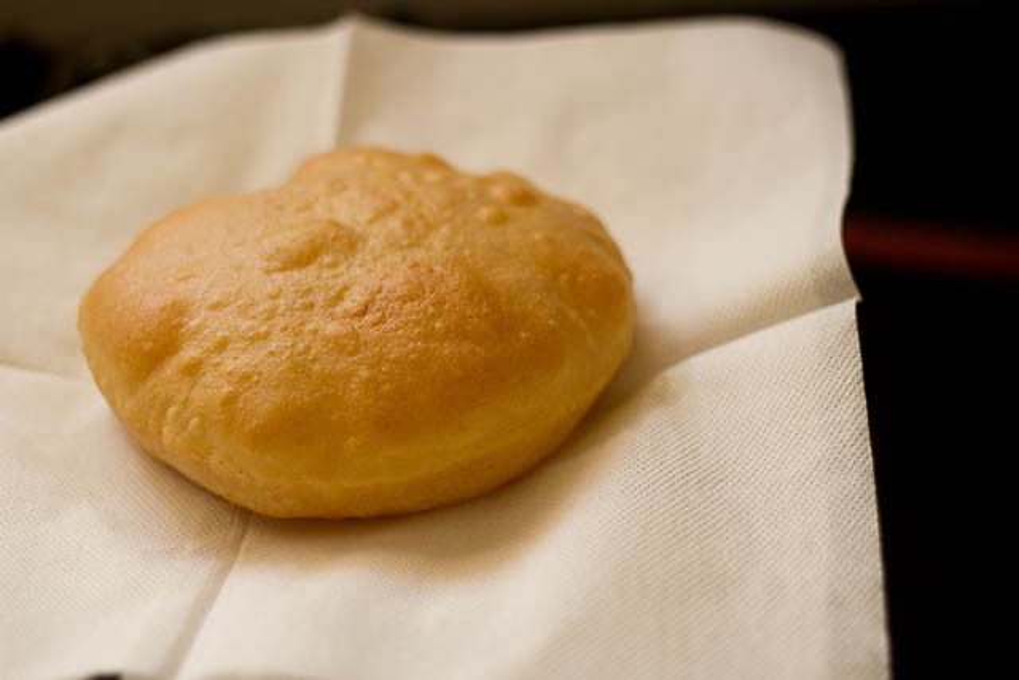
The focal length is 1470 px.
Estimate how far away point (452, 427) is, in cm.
30.7
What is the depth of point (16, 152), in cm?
41.3
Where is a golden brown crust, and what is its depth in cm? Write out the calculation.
Pixel: (360, 335)
Opposite edges: (88, 359), (632, 306)
Apparent size = √((632 - 88)² + (359 - 306)²) = 547 px
Physical size ≈ 11.8 cm
Depth = focal length · physical size / apparent size = 1470 · 11.8 / 547 = 31.7 cm
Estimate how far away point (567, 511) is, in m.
0.309
